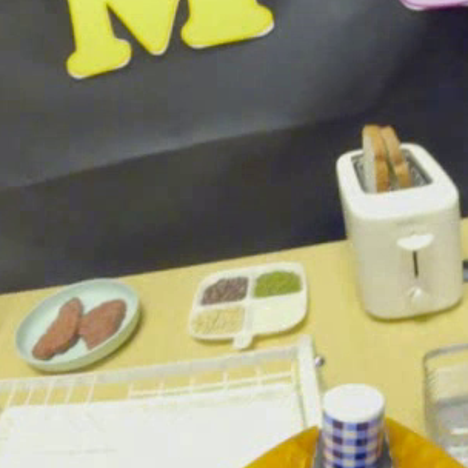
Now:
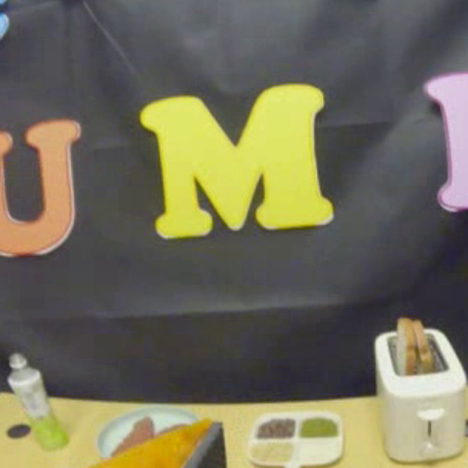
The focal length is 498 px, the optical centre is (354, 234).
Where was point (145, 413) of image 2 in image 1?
[72, 293]
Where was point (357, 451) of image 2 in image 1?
[326, 309]
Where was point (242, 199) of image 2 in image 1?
[163, 19]
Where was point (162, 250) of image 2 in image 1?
[78, 95]
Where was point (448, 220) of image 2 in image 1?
[413, 21]
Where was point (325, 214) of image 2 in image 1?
[264, 24]
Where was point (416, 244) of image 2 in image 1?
[377, 48]
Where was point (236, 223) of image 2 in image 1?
[159, 48]
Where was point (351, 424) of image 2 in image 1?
[317, 274]
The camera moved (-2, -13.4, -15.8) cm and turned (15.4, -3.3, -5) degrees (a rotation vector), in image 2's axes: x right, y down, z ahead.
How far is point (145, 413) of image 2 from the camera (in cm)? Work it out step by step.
In image 1: (72, 293)
Lens distortion: too large to triangulate
Depth: about 80.5 cm
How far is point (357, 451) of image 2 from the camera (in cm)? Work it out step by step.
In image 1: (326, 309)
Lens distortion: too large to triangulate
Depth: about 71.7 cm
